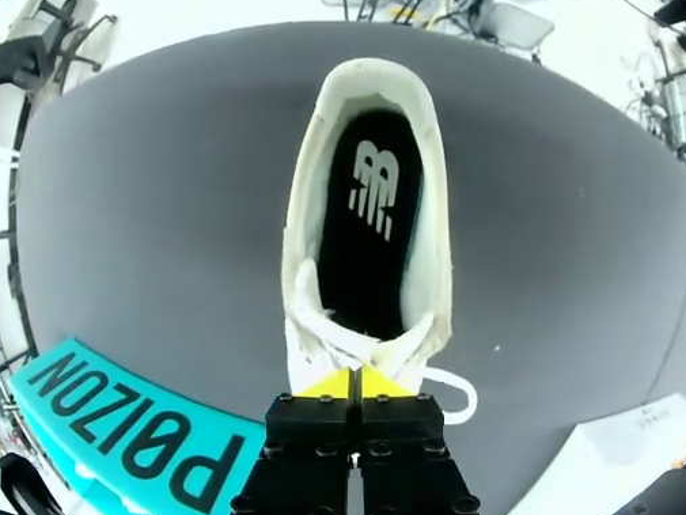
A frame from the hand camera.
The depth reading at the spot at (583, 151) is 0.184 m.
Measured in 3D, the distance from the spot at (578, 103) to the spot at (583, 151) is 0.050 m.
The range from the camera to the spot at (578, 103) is 0.175 m.
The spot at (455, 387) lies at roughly 0.236 m from the camera.
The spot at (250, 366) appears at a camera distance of 0.252 m.
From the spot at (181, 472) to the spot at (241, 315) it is 0.167 m.
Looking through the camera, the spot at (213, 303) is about 0.244 m away.
